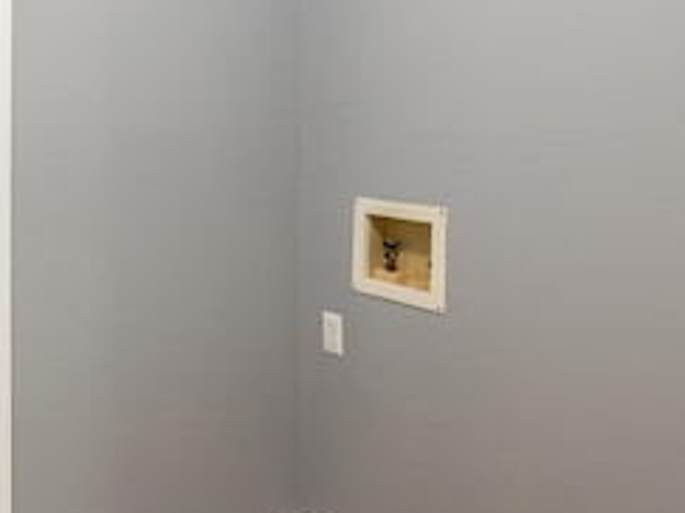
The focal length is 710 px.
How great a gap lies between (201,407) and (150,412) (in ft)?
0.53

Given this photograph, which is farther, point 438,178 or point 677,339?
point 438,178

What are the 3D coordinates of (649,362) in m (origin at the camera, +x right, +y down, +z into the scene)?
(0.56, 0.18, 1.57)

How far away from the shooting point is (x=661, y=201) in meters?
1.51

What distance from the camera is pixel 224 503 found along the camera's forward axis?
6.77 ft

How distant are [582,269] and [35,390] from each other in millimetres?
1213

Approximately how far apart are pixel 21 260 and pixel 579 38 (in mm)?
1288

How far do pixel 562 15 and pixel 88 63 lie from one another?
1.05m

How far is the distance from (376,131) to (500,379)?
663 mm

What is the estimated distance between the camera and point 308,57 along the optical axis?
2.03 m

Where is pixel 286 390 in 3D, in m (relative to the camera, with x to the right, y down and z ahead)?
(-0.19, 0.38, 2.20)

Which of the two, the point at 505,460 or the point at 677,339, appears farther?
the point at 505,460

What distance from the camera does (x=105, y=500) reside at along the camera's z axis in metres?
1.77

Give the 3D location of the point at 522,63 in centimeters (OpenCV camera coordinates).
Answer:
(38, -44, 163)

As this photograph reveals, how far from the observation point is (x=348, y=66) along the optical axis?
194cm

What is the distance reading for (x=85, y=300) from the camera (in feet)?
5.38

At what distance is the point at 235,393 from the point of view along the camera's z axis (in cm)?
205

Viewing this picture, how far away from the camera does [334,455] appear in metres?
2.17

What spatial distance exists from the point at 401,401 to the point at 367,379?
0.11 m

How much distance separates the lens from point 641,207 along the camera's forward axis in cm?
153

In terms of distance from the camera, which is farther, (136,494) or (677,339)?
(136,494)
